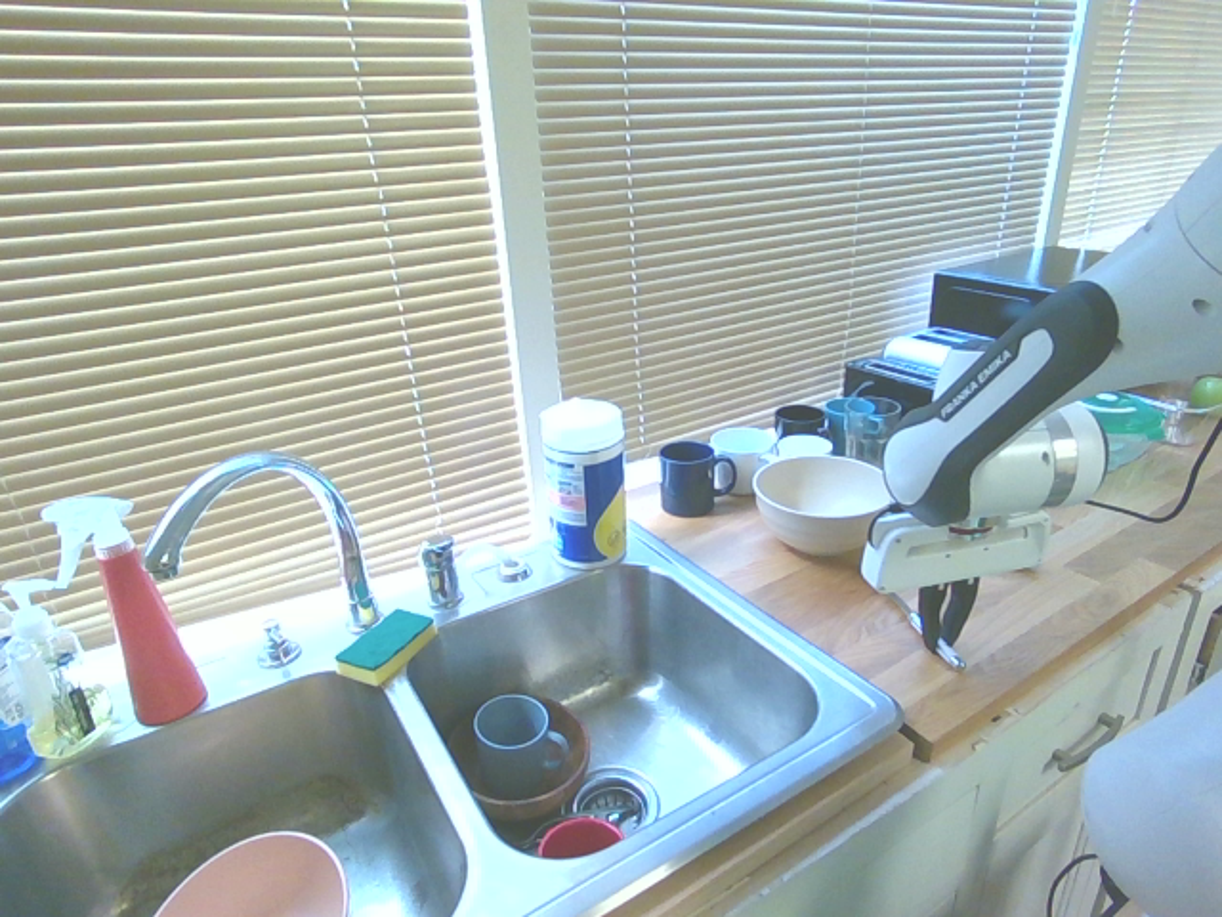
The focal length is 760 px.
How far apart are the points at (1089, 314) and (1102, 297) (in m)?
0.013
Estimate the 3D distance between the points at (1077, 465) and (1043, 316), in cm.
17.7
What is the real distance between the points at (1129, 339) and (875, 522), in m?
0.332
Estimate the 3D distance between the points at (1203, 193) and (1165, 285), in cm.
5.1
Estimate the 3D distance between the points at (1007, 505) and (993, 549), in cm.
18.8
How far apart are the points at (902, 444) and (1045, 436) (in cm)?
11.0
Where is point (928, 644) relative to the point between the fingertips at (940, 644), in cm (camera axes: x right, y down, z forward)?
-2.0, -0.4, -1.8
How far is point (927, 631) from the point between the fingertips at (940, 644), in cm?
4.0
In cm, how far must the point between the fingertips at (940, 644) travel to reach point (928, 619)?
5.6
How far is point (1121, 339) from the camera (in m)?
0.463
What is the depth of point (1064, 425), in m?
0.619
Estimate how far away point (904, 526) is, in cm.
75.6
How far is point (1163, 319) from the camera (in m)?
0.448
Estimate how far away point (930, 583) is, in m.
0.789
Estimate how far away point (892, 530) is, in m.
0.754
